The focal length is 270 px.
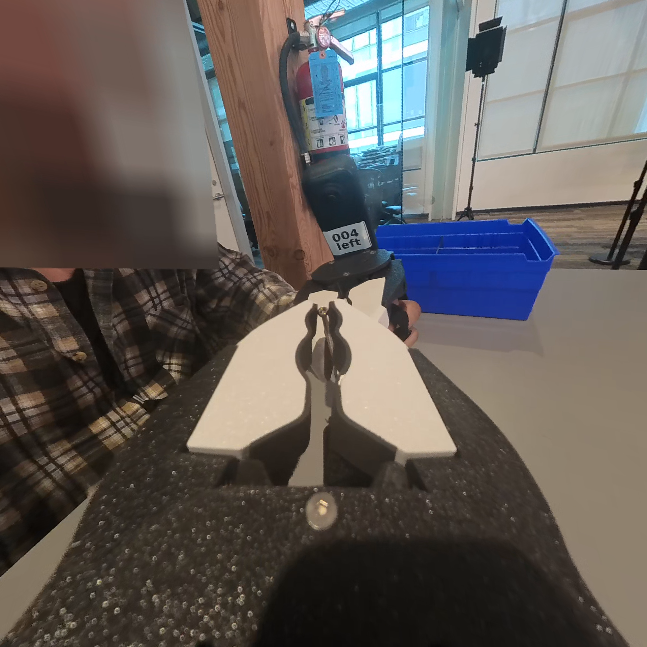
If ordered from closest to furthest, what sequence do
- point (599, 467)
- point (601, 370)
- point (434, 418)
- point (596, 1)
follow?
point (434, 418)
point (599, 467)
point (601, 370)
point (596, 1)

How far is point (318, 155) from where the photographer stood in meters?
0.657

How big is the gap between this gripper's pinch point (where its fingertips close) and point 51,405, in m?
0.330

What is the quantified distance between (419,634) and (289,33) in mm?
884

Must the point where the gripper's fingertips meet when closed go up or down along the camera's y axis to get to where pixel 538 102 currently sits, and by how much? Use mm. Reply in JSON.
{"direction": "up", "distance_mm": 2823}

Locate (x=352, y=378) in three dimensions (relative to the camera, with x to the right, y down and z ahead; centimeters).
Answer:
(0.9, 1.7, 8.3)

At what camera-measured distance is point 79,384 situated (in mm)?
305

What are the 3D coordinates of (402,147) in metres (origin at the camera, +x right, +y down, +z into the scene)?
(1.119, -2.483, 3.828)

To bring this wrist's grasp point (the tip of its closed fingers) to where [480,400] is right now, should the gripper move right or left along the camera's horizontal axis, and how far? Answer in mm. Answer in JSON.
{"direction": "right", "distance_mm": 166}

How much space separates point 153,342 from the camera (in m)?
0.377

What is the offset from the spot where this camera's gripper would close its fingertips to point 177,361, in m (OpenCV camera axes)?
(-0.220, 0.066, 0.265)

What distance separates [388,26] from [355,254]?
203.13 inches

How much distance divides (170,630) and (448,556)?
42 millimetres

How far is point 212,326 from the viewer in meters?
0.478

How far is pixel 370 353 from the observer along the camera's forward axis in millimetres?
93

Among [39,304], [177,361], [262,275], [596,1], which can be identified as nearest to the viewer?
[39,304]

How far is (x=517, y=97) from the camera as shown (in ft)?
11.595

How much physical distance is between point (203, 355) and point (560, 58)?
17.126ft

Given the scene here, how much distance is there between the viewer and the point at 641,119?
3.211 meters

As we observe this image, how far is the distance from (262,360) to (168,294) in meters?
0.372

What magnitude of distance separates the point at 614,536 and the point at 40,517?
0.472 meters

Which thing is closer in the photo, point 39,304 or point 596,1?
point 39,304

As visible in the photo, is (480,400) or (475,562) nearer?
(475,562)

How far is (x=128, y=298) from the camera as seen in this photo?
0.346 metres

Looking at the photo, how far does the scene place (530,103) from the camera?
3.509 metres

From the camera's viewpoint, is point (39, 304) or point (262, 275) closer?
point (39, 304)

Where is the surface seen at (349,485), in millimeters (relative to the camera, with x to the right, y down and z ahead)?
(22, 136, 229)
